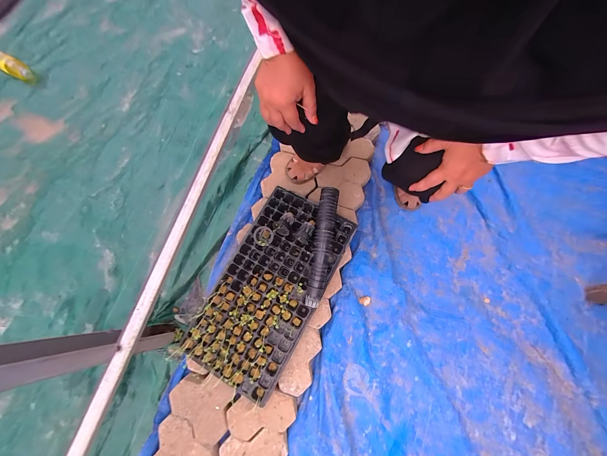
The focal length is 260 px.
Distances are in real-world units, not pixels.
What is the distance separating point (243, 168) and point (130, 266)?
465mm

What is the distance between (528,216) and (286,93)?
0.89 metres

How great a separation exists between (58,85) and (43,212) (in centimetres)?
61.3

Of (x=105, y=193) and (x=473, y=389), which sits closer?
(x=473, y=389)

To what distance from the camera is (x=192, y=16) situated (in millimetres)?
1168

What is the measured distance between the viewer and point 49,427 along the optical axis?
67.8 centimetres

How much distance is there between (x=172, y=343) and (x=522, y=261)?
1090 mm

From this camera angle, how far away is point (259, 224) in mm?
767

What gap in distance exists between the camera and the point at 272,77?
1.275 ft

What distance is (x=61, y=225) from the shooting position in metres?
0.85

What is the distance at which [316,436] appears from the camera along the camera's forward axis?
65.8 cm

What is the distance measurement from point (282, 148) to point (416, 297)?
659 millimetres

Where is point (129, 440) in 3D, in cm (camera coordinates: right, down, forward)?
(-46.1, 56.1, 68.4)

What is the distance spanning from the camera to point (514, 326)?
75.6 cm

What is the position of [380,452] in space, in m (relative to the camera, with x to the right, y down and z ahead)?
(0.198, 0.577, 0.664)

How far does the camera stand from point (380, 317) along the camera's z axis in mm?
747

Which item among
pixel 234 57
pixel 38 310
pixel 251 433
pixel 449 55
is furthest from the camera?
pixel 234 57

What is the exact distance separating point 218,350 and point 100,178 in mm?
735

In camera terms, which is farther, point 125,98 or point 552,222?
point 125,98

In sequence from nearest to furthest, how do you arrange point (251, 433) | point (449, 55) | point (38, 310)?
point (449, 55) < point (251, 433) < point (38, 310)

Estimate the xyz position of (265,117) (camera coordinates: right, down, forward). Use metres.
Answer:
(-0.064, -0.186, 0.437)

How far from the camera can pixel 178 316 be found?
79.9 centimetres

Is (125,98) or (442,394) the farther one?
(125,98)
